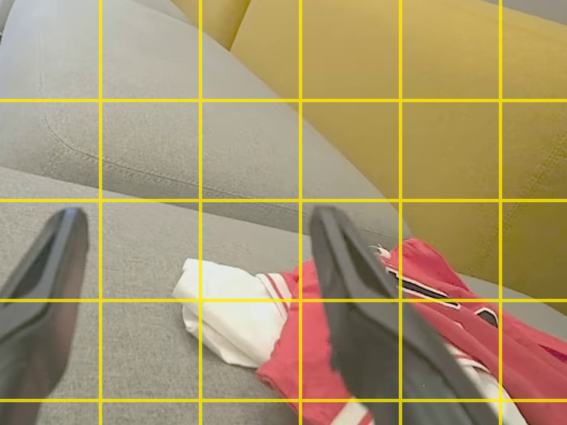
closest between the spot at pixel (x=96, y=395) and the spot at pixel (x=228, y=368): The spot at pixel (x=96, y=395).
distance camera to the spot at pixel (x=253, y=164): 70 centimetres.
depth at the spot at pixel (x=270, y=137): 80 centimetres.
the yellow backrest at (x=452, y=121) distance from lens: 89 centimetres.
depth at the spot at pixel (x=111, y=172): 57 centimetres.
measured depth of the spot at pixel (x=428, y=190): 90 centimetres.
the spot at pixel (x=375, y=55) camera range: 109 centimetres.
